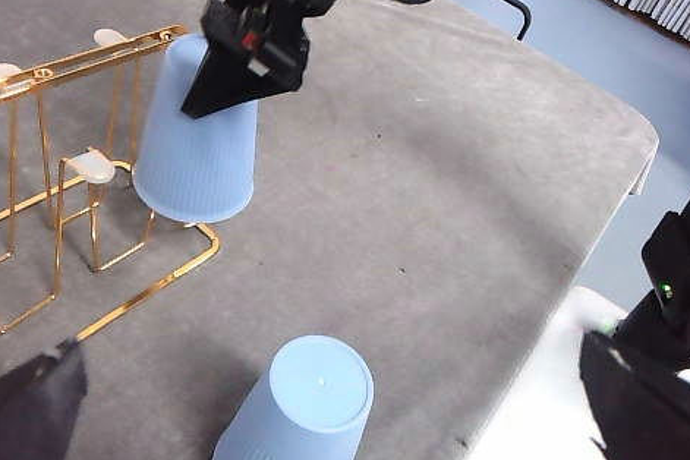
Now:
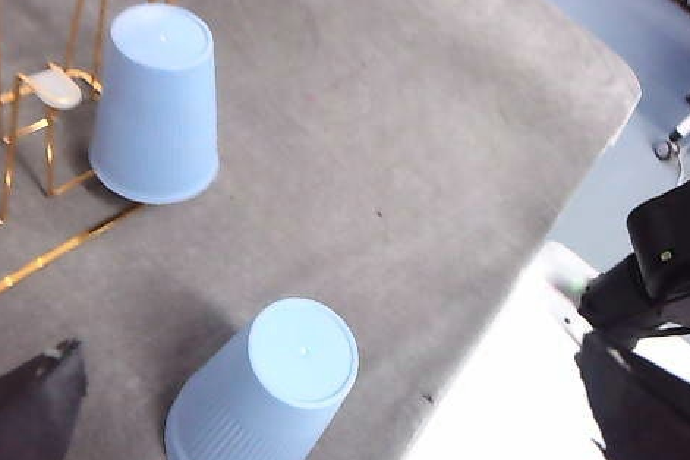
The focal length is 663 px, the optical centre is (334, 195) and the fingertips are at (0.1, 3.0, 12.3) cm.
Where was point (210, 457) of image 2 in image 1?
out of view
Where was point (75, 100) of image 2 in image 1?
[111, 175]
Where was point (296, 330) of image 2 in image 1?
[313, 362]
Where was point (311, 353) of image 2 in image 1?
[329, 383]
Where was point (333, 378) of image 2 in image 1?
[351, 403]
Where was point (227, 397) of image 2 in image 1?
[258, 434]
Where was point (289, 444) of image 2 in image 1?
out of view
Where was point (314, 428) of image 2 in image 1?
[341, 456]
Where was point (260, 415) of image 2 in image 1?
[290, 448]
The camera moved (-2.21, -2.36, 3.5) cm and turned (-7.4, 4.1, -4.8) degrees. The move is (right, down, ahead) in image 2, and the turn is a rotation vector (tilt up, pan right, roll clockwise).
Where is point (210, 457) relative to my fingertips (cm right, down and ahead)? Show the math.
Match in image 1: out of view, so can't triangulate
Estimated depth ≈ 35.7 cm
Right of the camera = (x − centre x) × depth / focal length = (210 − 334) × 35.7 / 663 = -6.7 cm
Down from the camera = (y − centre y) × depth / focal length = (457 − 195) × 35.7 / 663 = 14.1 cm
Offset = (right, down, depth) − fingertips = (-6.7, 14.1, 35.7) − (0.1, 3.0, 12.3) = (-6.8, 11.1, 23.4) cm
Between the fingers? no
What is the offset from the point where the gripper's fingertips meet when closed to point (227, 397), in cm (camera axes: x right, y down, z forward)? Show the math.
Match in image 1: (258, 434)
Lens distortion: small
Without the rotation = (258, 434) rotated by (7.4, -4.1, 4.8) degrees = (197, 334)
Shift in y = 334 − 397 = -63 px
Pixels from centre = 334 − 195 = 139 px
Depth = (focal length × move down − pixels from centre × move ahead) / shift = (663 × (-2.36) − 139 × 3.5) / (-63) = (-1564.68 − 486.5) / (-63) = -2051.18 / (-63) = 32.6 cm
Right of the camera = (x − centre x) × depth / focal length = (227 − 334) × 32.6 / 663 = -5.3 cm
Down from the camera = (y − centre y) × depth / focal length = (397 − 195) × 32.6 / 663 = 9.9 cm
Offset = (right, down, depth) − fingertips = (-5.3, 9.9, 32.6) − (0.1, 3.0, 12.3) = (-5.4, 6.9, 20.3) cm
Between the fingers? no
